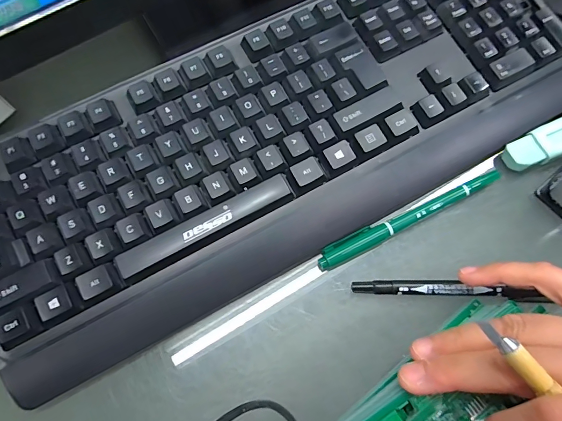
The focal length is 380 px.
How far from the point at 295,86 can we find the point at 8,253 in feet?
0.66

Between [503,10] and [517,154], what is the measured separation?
0.11 metres

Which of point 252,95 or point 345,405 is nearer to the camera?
point 345,405

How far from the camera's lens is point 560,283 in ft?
0.63

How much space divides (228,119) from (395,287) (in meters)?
0.15

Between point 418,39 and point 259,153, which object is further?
point 418,39

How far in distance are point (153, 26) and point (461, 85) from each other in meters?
0.25

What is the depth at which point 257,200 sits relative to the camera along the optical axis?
0.23 m

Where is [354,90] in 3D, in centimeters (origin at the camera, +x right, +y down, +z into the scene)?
(4.9, -8.1, 25.4)

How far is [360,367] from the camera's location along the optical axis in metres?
0.23

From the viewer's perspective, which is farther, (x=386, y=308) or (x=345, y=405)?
(x=386, y=308)

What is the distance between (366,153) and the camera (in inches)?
9.65

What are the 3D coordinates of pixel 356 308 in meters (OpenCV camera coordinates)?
(0.048, 0.063, 0.240)

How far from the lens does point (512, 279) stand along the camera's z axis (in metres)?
0.20

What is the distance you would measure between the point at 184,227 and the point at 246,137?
6.9cm

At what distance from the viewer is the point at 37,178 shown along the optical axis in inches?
9.22

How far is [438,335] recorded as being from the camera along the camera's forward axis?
196 mm

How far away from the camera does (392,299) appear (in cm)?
24.1

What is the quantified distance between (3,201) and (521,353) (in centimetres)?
28.3

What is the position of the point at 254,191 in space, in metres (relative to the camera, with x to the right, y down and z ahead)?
(-0.017, -0.012, 0.235)

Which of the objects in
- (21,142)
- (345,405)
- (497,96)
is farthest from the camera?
(497,96)

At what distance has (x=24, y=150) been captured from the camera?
0.24m

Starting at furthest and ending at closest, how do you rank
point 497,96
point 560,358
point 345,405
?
point 497,96, point 345,405, point 560,358
